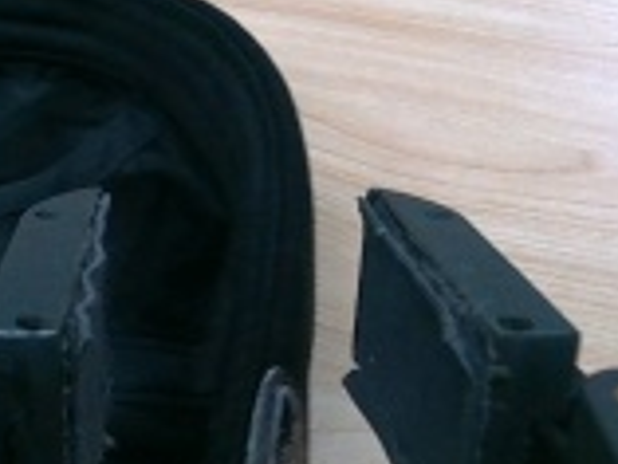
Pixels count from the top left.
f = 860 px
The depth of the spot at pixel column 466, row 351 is 8.0 cm.
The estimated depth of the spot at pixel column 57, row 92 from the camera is 23.8 cm.
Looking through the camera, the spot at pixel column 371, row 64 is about 27.2 cm away.
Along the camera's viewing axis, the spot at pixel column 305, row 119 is 25.3 cm out.
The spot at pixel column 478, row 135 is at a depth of 25.6 cm.
